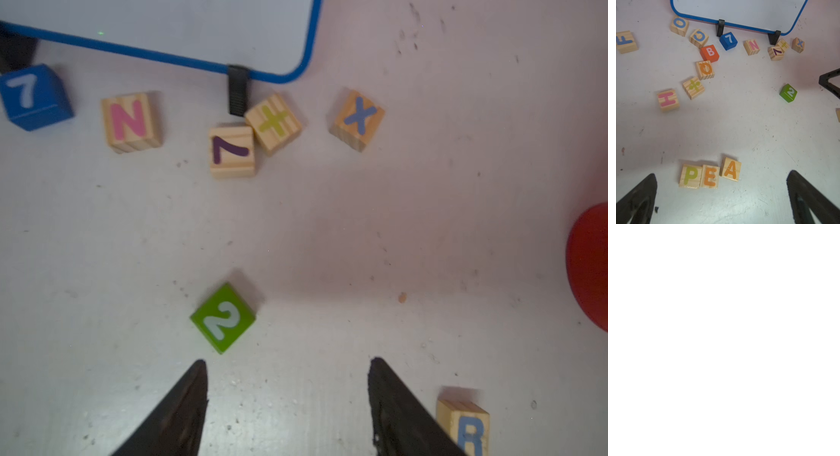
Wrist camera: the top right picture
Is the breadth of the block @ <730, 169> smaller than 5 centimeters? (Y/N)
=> Y
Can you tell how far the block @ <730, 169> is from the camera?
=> 8 inches
